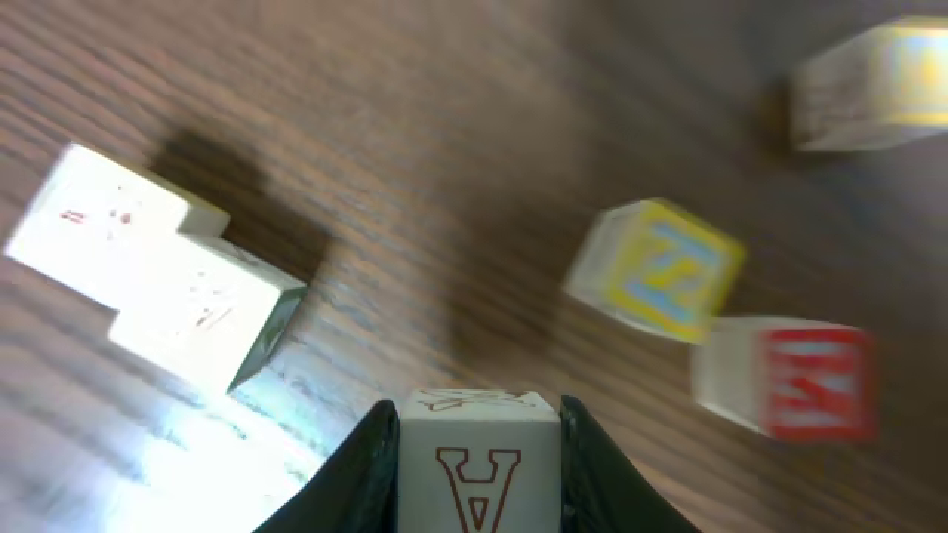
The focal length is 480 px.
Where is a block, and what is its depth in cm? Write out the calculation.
Pixel: (479, 441)
Endpoints: (399, 461), (560, 461)
Size in pixels = 560 - 399 = 161 px
Physical size ≈ 2.7 cm
Depth = focal length · physical size / size in pixels = 480 · 2.7 / 161 = 8.0 cm
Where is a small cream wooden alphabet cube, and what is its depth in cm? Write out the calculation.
Pixel: (107, 206)
Endpoints: (85, 295), (148, 173)
Size in pixels = √((148 - 85)² + (295 - 173)²) = 137 px
Physical size ≈ 3.2 cm
Depth = focal length · physical size / size in pixels = 480 · 3.2 / 137 = 11.2 cm
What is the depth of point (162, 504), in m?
0.14
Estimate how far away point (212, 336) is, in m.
0.12
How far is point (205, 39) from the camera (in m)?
0.15
